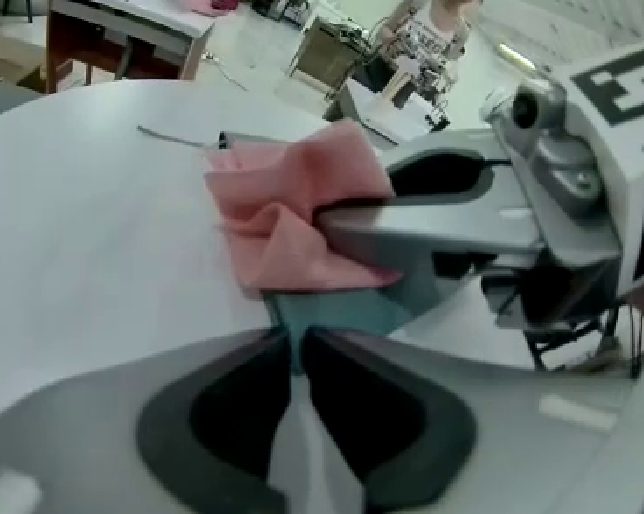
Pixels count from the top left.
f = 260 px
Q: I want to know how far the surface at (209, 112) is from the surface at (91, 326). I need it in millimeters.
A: ~168 millimeters
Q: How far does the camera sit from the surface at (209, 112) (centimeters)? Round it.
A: ~17 centimeters
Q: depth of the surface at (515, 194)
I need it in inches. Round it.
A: ~4 inches
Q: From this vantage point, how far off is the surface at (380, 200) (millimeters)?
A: ~128 millimeters
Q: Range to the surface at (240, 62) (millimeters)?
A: ~2202 millimeters
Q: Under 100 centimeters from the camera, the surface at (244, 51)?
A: No
